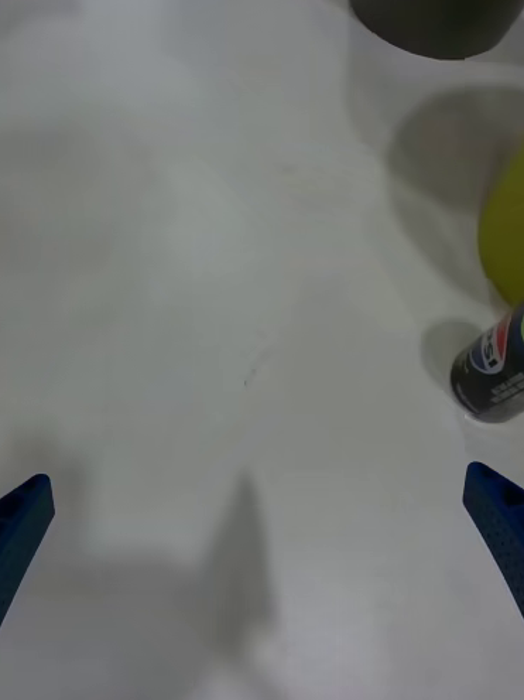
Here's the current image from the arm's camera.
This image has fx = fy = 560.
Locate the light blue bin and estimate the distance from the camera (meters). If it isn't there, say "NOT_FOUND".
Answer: NOT_FOUND
